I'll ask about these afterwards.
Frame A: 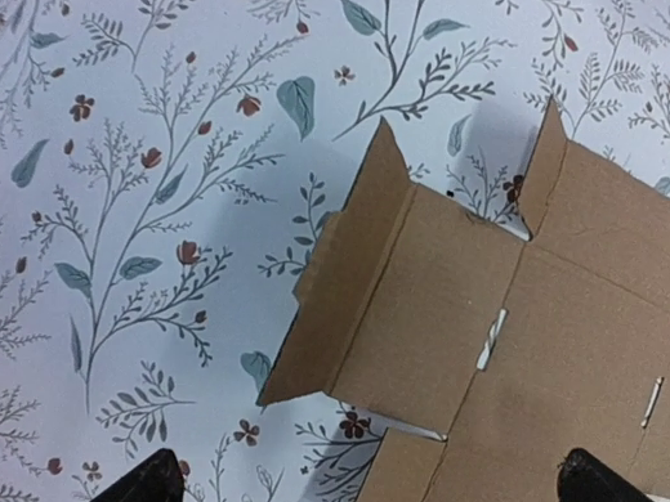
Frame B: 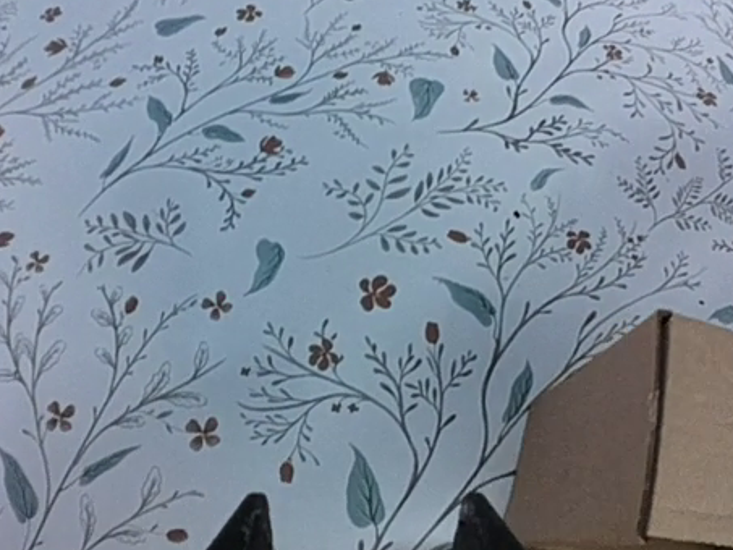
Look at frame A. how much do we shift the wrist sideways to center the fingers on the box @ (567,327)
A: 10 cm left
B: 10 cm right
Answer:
B
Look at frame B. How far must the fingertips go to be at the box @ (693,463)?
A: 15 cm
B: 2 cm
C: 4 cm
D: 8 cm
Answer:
D
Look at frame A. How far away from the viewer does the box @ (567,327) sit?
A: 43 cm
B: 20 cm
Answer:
B
